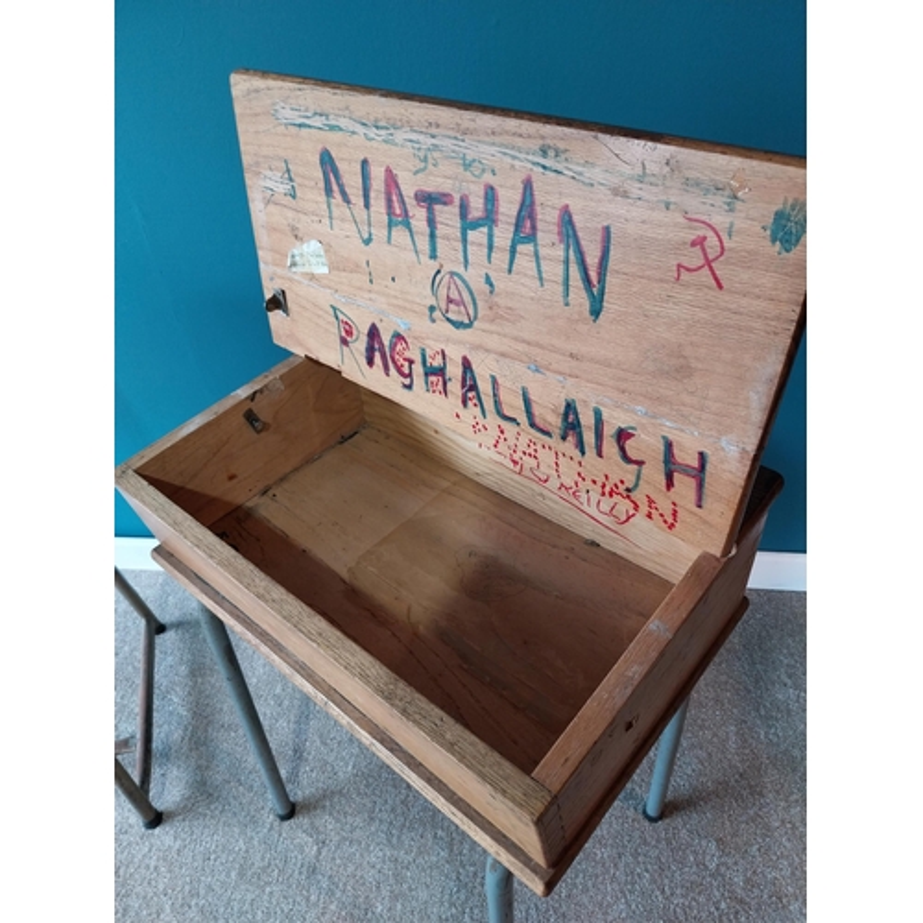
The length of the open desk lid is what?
20.0 inches
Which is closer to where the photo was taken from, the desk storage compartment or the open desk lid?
the open desk lid
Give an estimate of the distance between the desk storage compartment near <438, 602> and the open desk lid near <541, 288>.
14.0 inches
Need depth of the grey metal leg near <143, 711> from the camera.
63.0 inches
